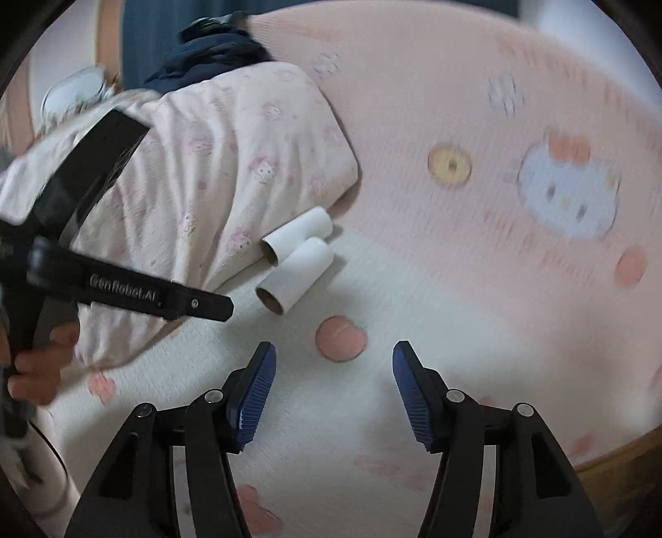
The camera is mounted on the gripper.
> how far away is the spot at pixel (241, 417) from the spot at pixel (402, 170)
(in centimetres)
approx. 35.3 centimetres
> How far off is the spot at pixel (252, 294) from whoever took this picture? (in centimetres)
approx. 30.4 centimetres
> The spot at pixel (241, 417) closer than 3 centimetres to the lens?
no
